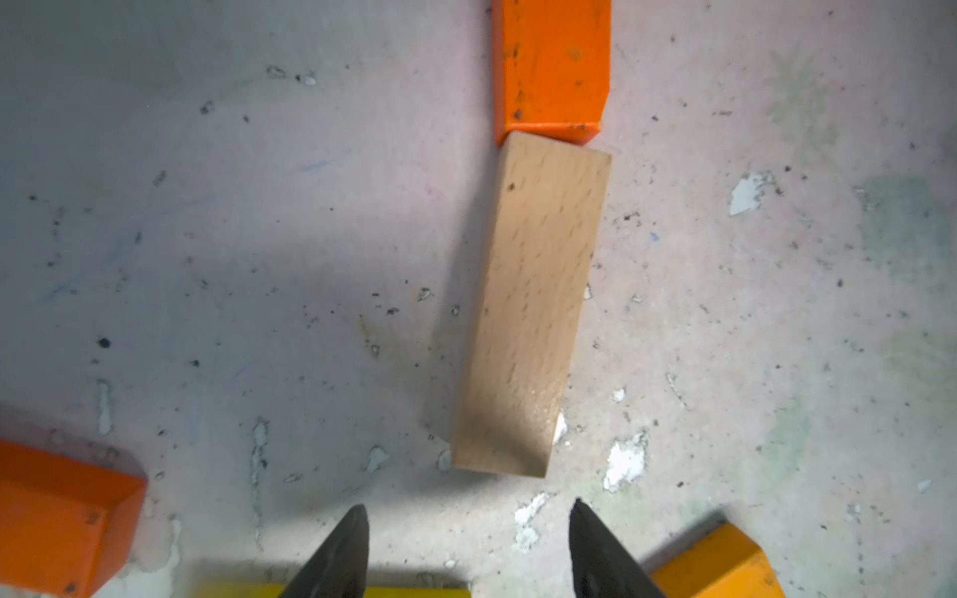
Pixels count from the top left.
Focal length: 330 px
**Q: in the end effector's frame, how should the end effector translate to align with the bare tan bar at (529,310)? (Unit: mm) Answer in JSON. Positive means left and down.**
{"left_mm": -17, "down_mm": -48}

**What distance separates the bare tan bar at (529,310) from the camera? (Unit: mm) Answer in JSON.**
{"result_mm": 92}

